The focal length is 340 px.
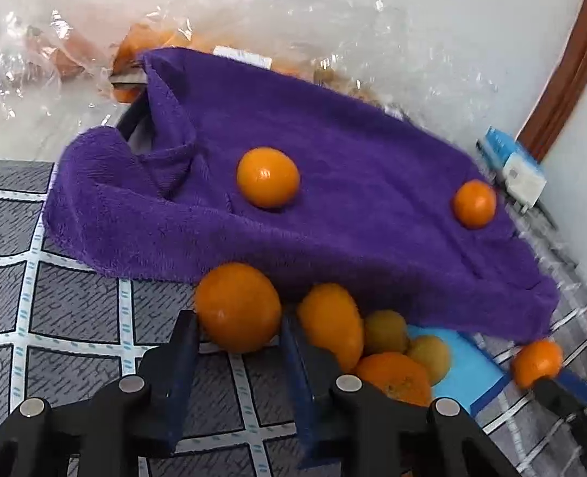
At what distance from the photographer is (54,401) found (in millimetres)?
86

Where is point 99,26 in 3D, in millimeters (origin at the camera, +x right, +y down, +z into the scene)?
(-154, -179, 202)

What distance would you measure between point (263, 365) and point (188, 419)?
0.039 meters

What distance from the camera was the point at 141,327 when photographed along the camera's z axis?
12.2 cm

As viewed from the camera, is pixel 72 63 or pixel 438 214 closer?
pixel 72 63

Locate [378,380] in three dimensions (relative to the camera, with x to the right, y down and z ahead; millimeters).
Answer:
(35, 54, 120)

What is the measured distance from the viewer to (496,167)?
1.483ft

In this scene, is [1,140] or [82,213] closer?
[82,213]

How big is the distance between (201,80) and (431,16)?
1.222 feet

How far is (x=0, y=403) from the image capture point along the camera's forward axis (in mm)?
74

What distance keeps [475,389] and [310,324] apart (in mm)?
132

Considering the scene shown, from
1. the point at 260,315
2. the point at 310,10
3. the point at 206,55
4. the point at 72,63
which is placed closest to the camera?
the point at 260,315

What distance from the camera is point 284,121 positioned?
27.6 centimetres

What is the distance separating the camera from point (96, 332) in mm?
111

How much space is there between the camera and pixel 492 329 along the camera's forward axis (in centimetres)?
20.0

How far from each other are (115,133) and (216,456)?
0.471ft

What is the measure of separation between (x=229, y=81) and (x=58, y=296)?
0.221m

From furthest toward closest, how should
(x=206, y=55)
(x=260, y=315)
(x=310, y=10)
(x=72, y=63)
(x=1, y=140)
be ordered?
(x=310, y=10) → (x=206, y=55) → (x=72, y=63) → (x=1, y=140) → (x=260, y=315)

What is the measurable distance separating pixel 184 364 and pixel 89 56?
21.8cm

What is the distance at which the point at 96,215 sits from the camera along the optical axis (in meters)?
0.112

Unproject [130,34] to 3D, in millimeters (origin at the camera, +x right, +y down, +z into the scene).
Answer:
(-149, -199, 251)

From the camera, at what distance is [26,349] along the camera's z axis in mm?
92

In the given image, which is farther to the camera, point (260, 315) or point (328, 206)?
point (328, 206)
